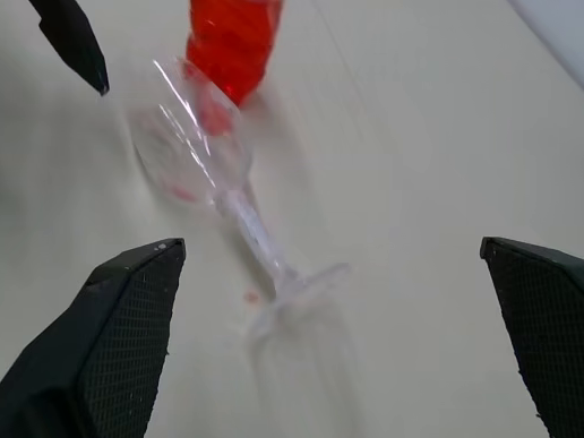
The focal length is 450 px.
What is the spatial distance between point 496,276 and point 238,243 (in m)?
0.211

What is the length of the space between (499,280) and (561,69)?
2.329 ft

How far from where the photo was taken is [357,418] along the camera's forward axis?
10.04 inches

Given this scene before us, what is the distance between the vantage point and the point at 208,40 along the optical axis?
1.001 ft

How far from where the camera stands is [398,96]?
0.469m

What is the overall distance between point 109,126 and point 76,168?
4.3 cm

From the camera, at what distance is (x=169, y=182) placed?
0.992 ft

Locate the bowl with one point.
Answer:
(187,134)

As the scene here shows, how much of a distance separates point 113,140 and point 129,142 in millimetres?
10

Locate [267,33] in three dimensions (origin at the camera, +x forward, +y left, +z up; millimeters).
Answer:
(311, 17, 132)

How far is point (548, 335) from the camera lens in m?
0.078

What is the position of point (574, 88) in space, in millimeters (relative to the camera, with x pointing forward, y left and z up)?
(634, -408, 188)

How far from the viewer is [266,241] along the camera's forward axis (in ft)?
0.987

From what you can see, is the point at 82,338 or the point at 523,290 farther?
the point at 523,290

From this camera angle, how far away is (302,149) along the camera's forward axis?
0.370 metres

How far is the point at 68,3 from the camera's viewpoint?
222mm

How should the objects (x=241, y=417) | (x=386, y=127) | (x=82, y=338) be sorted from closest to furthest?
(x=82, y=338) → (x=241, y=417) → (x=386, y=127)

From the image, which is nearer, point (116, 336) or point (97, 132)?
point (116, 336)
